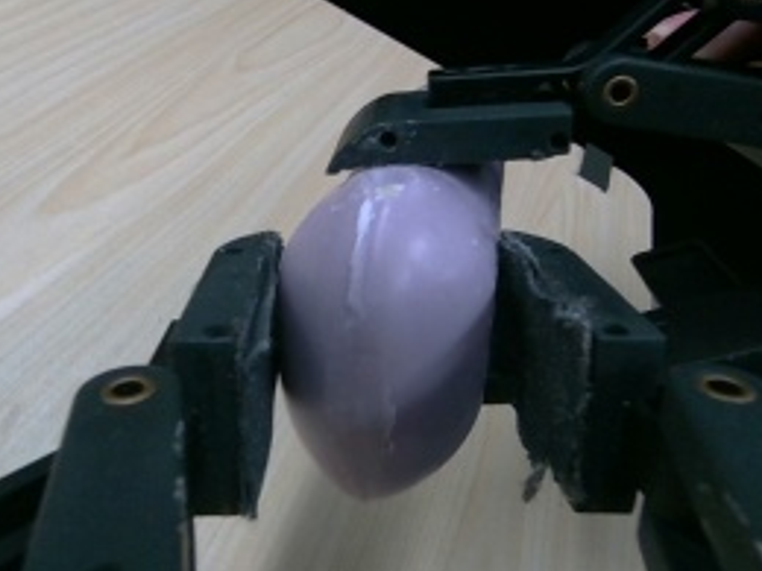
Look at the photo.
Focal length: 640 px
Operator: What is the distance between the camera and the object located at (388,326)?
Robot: 8.0 centimeters
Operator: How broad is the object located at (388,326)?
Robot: 2.9 centimeters
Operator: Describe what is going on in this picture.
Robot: Dark gripper fingers are closed around a smooth, pale purple, egg-shaped object. Behind and below it is a light surface with a wood grain, and the top right of the view is dark.
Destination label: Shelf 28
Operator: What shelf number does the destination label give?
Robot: The label gives shelf 28.
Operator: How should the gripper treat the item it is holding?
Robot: Keep a gentle, even grip on its sides, because its smooth, rounded surface could slip.
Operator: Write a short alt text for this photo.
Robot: A pale purple, egg-shaped object held between dark gripper fingers above a light wood-grain surface.
